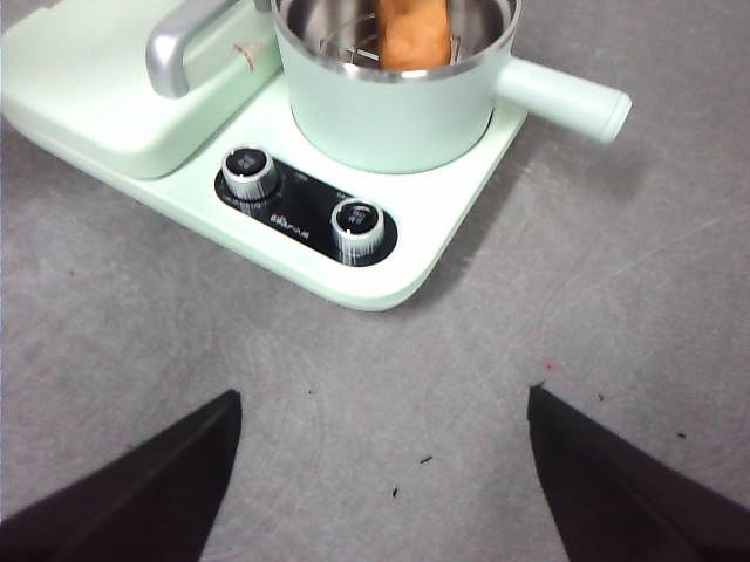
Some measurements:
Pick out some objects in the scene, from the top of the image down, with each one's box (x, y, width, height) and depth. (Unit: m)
- light green pot: [273, 0, 359, 173]; 0.329 m
- light green electric cooker: [2, 0, 628, 310]; 0.389 m

